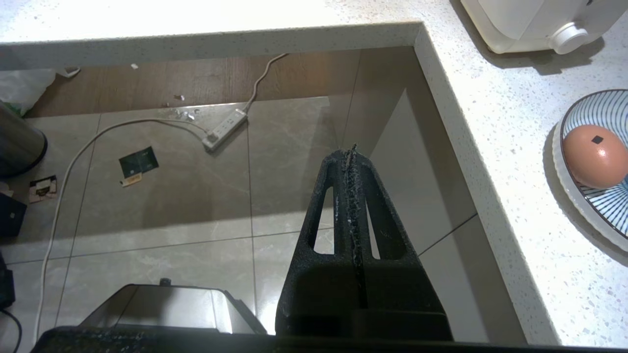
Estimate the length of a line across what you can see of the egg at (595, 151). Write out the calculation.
True size ≈ 5.3 cm
Edge pixels: (595, 125), (595, 188)
Apparent size = 188 - 125 = 63 px
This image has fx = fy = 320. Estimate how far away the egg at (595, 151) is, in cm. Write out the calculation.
Depth = focal length × true size / apparent size = 320 × 5.3 / 63 = 26.9 cm
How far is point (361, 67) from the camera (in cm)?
76.8
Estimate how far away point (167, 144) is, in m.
1.267
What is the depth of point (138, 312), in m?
0.744
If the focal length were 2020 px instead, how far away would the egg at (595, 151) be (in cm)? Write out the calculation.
Depth = focal length × true size / apparent size = 2020 × 5.3 / 63 = 169.9 cm
